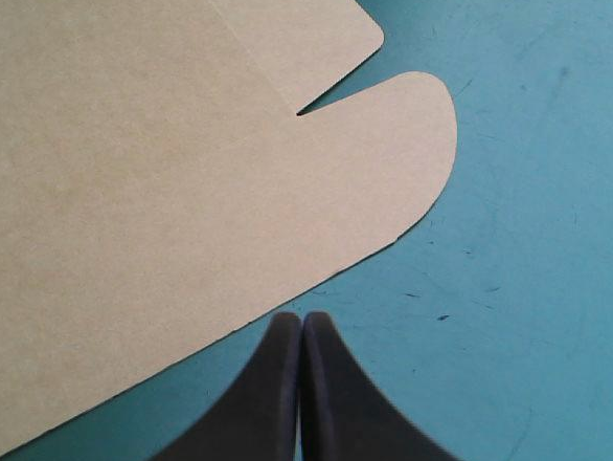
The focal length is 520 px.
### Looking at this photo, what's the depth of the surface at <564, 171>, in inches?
About 12.4 inches.

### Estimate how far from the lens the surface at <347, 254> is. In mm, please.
About 276 millimeters.

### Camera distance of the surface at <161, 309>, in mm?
About 252 millimeters.

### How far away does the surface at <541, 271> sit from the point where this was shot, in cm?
About 28.1 centimeters.

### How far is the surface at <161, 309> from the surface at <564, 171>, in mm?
About 245 millimeters.

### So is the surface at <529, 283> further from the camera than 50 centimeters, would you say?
No.

